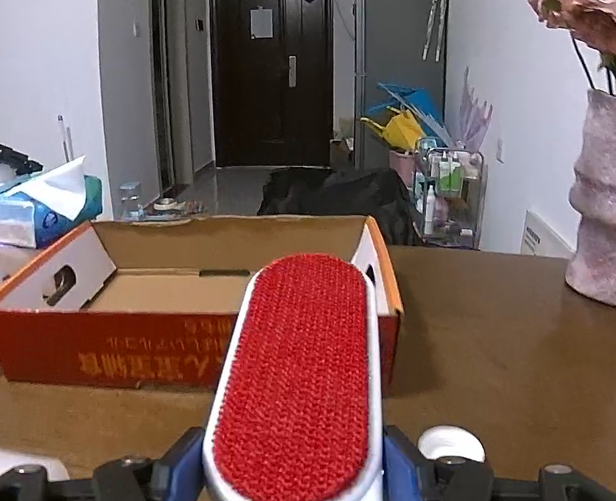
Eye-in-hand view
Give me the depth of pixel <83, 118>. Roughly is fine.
Maybe 2.6 m.
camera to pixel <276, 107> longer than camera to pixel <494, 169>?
yes
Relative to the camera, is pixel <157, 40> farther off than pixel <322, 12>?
no
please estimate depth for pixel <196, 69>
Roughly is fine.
About 4.3 m.
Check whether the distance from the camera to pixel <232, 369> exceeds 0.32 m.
no
